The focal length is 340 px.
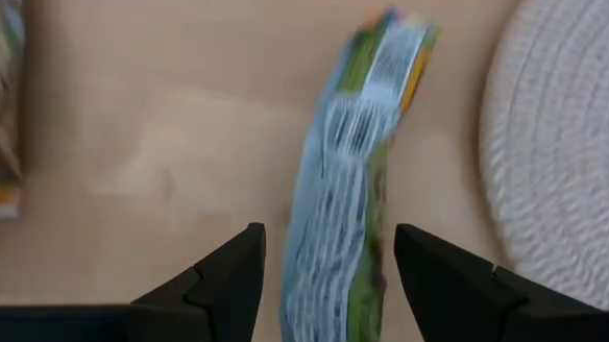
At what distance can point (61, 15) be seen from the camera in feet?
0.44

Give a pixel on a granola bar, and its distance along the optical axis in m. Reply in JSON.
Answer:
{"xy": [344, 188], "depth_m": 0.096}

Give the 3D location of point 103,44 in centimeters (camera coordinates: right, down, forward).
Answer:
(-8.1, -5.1, 13.4)

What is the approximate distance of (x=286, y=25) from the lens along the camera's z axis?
0.13 meters

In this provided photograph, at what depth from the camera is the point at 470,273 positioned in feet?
0.23

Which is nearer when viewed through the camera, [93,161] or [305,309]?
[305,309]

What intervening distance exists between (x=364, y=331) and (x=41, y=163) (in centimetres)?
13.9

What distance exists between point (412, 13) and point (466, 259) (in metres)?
0.10

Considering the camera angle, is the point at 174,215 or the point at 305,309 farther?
the point at 174,215

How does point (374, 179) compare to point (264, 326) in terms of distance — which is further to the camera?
point (264, 326)

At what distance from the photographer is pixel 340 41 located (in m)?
0.13

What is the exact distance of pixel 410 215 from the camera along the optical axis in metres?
0.13

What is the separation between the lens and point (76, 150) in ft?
0.44

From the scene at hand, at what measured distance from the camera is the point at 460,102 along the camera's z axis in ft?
0.43

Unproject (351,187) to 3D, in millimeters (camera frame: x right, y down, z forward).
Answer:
(13, 5, 96)

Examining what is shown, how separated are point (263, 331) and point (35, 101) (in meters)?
0.13

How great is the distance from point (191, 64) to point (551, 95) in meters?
0.13

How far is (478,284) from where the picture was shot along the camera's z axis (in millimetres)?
67
